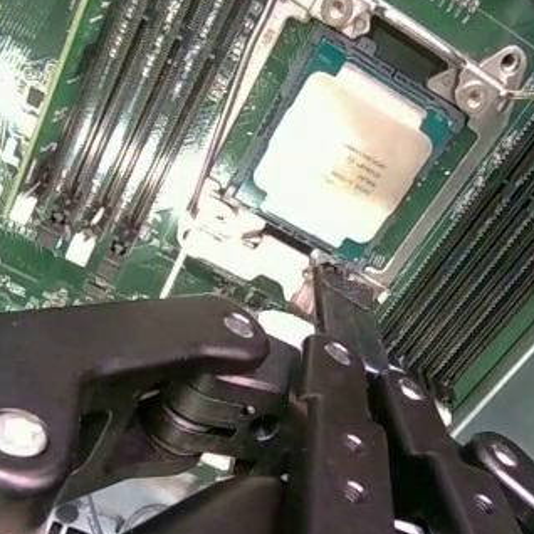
Prompt: Edge to edge, how wide is the cpu? No need to be exact. Tell me briefly.
Response: The width of the cpu is 43 millimetres.

